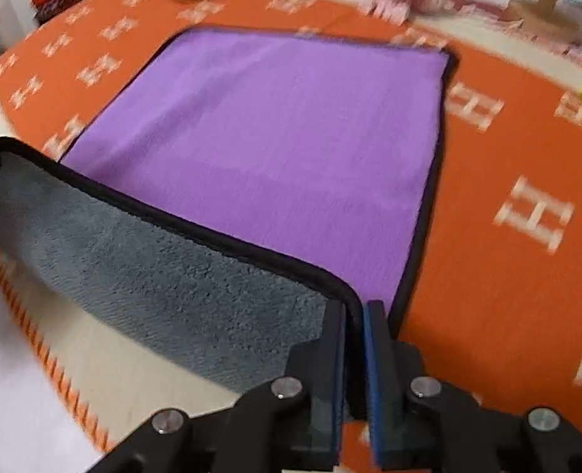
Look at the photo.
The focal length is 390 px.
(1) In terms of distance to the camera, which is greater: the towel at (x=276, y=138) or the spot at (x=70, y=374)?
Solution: towel at (x=276, y=138)
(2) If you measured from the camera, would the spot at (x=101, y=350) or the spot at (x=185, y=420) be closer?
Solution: spot at (x=185, y=420)
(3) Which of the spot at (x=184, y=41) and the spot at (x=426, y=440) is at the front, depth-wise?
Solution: spot at (x=426, y=440)
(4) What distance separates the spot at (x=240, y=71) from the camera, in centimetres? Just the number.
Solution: 31.1
